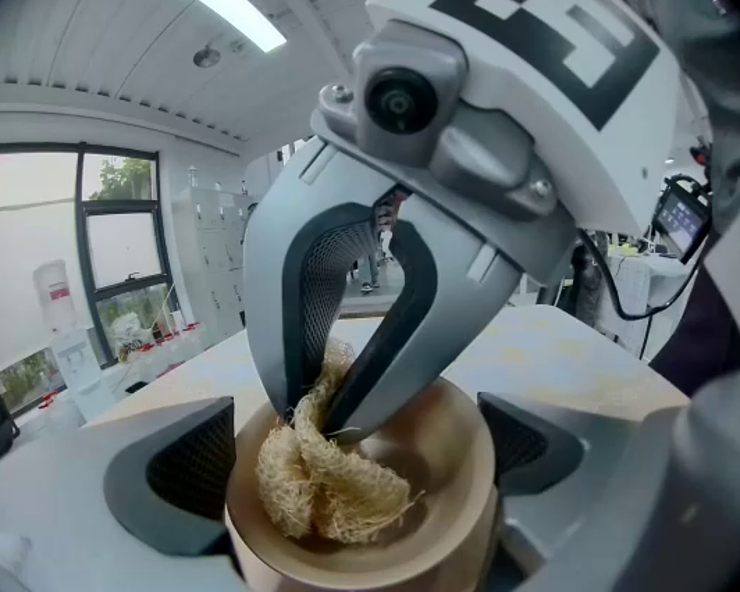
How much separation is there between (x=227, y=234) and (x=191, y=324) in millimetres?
1080

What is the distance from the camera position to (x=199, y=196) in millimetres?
1636

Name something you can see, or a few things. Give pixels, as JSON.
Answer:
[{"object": "tan round bowl", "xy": [451, 437]}]

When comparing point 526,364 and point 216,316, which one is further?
point 216,316

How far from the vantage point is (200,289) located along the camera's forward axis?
1.77 m

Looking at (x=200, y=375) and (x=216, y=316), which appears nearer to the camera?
(x=200, y=375)

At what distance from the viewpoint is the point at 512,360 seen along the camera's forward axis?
187 millimetres

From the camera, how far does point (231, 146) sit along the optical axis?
7.665 feet

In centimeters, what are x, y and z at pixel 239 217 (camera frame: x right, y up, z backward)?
(-153.4, 93.8, -216.3)

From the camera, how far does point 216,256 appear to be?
72.88 inches

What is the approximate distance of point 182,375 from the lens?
0.798 feet

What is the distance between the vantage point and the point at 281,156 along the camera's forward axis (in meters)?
3.62

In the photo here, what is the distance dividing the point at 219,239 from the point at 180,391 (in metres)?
2.27

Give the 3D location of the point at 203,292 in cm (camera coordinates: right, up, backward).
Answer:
(-165.8, 3.9, -176.8)

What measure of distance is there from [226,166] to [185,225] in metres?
1.38

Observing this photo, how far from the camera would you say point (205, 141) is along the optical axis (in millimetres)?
1901

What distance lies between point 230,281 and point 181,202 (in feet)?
3.28
